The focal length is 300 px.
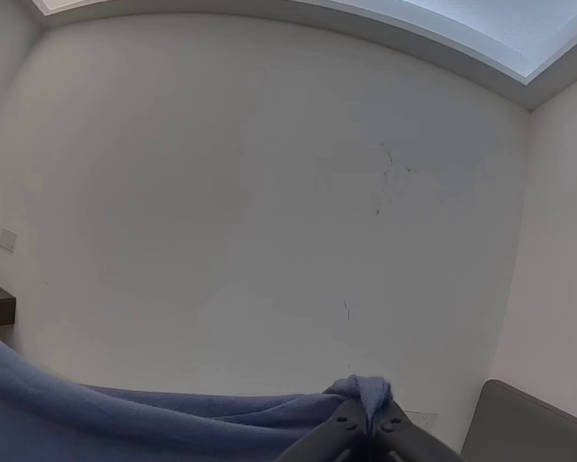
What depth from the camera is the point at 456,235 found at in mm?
1092

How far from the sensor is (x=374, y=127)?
119.3cm

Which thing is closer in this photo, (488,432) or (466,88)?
(488,432)

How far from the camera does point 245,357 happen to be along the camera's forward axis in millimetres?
1067

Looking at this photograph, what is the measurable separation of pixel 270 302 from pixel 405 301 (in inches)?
20.03

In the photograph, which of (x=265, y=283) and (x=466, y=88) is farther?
(x=466, y=88)

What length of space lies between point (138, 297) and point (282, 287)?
1.945 feet

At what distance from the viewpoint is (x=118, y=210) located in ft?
3.960

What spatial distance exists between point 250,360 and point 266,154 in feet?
2.575

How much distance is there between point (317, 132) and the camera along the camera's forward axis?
1.201 meters

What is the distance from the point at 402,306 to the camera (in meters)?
1.059

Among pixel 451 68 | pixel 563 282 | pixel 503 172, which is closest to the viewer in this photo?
pixel 563 282

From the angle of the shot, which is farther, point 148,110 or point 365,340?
point 148,110

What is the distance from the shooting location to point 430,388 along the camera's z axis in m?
0.991

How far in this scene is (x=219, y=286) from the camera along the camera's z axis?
1.120 meters

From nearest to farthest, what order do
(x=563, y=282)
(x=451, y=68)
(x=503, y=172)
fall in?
(x=563, y=282)
(x=503, y=172)
(x=451, y=68)

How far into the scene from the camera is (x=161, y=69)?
4.352 feet

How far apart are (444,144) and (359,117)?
1.266ft

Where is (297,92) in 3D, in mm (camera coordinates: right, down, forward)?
(12, -597, 1244)

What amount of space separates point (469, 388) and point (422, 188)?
34.15 inches

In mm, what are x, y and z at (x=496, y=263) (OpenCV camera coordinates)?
(863, 118, 1060)

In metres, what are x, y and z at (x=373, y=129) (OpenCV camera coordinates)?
(0.330, -0.427, 1.191)

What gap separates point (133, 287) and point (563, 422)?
157.5 centimetres
